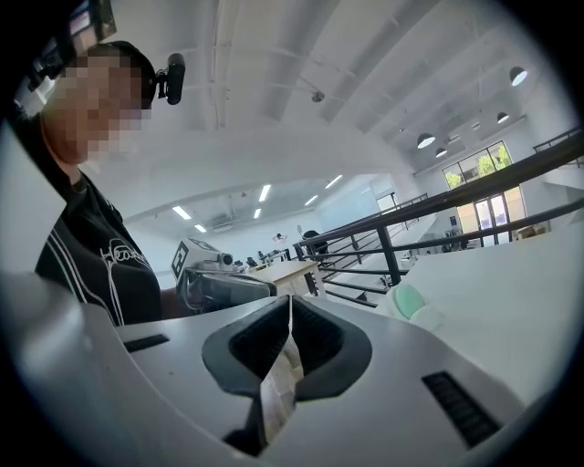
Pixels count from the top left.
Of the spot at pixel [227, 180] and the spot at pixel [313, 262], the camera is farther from the spot at pixel [227, 180].
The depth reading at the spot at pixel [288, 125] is 2.6m.
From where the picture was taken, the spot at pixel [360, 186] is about 5.7m away.
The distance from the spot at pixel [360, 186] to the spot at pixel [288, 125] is 4.5m.
